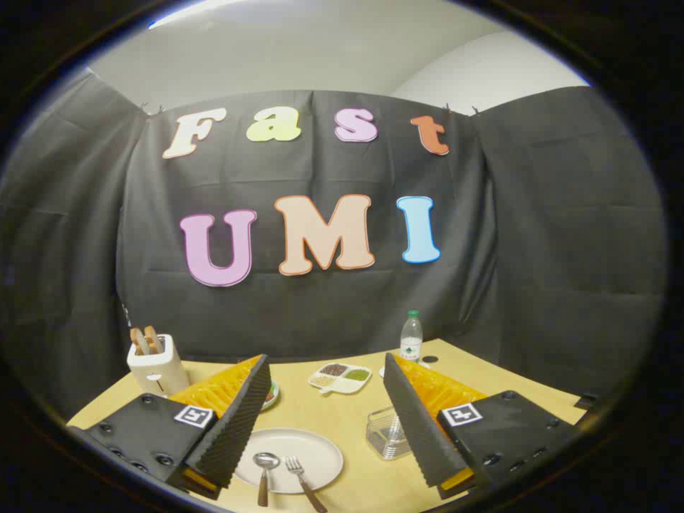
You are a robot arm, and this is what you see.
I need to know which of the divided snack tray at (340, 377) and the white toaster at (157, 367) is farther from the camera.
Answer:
divided snack tray
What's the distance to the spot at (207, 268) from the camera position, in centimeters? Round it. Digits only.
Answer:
74
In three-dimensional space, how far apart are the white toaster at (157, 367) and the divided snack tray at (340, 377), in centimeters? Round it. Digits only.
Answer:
50
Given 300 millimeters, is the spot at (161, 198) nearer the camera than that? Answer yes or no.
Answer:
no
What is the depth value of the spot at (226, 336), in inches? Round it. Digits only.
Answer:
29
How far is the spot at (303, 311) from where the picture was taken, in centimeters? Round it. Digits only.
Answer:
81
